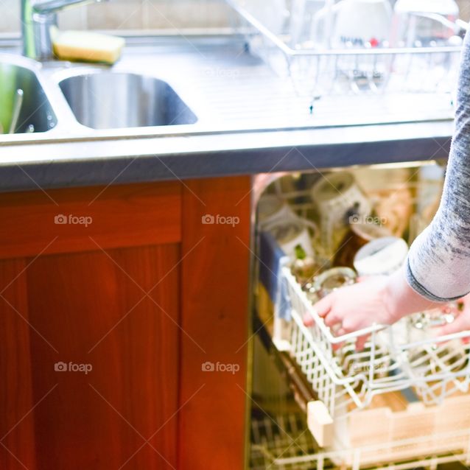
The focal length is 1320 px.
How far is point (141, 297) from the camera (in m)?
1.834
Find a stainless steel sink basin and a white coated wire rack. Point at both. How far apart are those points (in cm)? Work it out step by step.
Stainless steel sink basin: at (124, 101), depth ≈ 215.5 cm
White coated wire rack: at (456, 350), depth ≈ 199.4 cm
Difference in the image plane ≈ 66.0 cm
Depth difference = 215.5 - 199.4 = 16.1 cm
Total distance = √(difference in the image plane² + depth difference²) = √(66.0² + 16.1²) = 67.9 cm
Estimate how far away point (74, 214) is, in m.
1.751
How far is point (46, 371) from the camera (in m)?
1.825
